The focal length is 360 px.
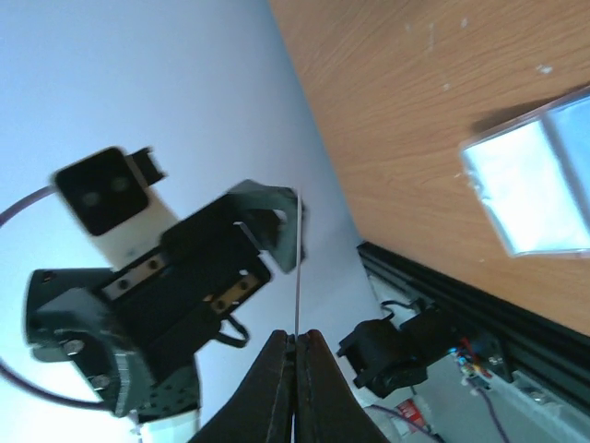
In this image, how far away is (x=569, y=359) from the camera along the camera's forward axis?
309mm

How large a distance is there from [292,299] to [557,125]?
0.60m

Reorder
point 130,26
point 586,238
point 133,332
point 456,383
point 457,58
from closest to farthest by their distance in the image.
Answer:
1. point 133,332
2. point 586,238
3. point 457,58
4. point 456,383
5. point 130,26

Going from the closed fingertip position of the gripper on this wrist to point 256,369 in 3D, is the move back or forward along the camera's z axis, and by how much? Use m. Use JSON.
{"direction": "back", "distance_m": 0.025}

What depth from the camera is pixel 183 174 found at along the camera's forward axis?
2.230 feet

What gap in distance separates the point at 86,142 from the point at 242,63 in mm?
318

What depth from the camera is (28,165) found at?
62.2 centimetres

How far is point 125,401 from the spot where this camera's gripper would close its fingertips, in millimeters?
119

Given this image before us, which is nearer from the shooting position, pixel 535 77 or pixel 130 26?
pixel 535 77

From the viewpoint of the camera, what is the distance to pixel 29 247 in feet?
1.99

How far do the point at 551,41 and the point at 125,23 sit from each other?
657 millimetres

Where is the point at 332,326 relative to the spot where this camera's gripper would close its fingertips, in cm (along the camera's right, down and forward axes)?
(8.1, 20.0, 69.3)

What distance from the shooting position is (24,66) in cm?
60.3

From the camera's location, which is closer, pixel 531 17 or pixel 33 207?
pixel 531 17

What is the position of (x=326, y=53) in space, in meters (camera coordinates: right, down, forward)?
(0.044, -0.227, 0.489)

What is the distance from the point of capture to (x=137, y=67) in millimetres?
639

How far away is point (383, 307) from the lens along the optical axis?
76.9 centimetres

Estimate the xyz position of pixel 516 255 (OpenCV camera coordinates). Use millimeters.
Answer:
(175, 28, 282)

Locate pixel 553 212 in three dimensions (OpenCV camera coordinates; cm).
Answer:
(17.4, -0.5, 24.0)

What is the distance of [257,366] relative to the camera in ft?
0.23

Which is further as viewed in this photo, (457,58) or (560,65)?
(457,58)

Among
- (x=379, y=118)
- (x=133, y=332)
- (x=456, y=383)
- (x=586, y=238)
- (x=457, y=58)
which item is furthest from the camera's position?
(x=456, y=383)

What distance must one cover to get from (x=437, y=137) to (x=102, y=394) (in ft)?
1.08

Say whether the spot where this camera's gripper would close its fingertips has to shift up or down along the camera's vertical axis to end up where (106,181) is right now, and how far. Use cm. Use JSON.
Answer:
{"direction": "up", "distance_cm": 5.4}

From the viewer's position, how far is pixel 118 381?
16.4 centimetres

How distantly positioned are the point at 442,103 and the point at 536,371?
0.28 m

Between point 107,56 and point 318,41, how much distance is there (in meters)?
0.39
